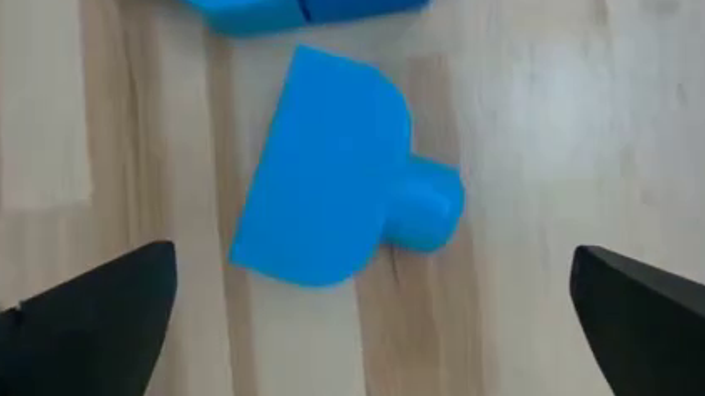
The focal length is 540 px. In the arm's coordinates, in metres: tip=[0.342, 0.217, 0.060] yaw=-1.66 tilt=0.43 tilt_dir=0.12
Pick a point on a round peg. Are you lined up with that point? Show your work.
Round peg: at (334, 187)
Going straight down, the gripper lands at: (378, 251)
Error right in the picture ≈ -0.012 m
Error up in the picture ≈ 0.018 m
Picture right, in the arm's axes = (cos(yaw), sin(yaw)) = (cos(-1.66), sin(-1.66)) = (-0.089, -0.996)
Picture up, in the arm's axes = (-sin(yaw), cos(yaw)) = (0.996, -0.089)
Move = error right · picture right + error up · picture up = -0.012 · (-0.089, -0.996) + 0.018 · (0.996, -0.089) = (0.019, 0.010) m
New position = tip + move = (0.342, 0.217) + (0.019, 0.010) = (0.361, 0.227) m
Length of the move = √(0.019² + 0.010²) = 0.021 m
Lined up (within 0.02 m)? 0.021 ≥ 0.02, so no
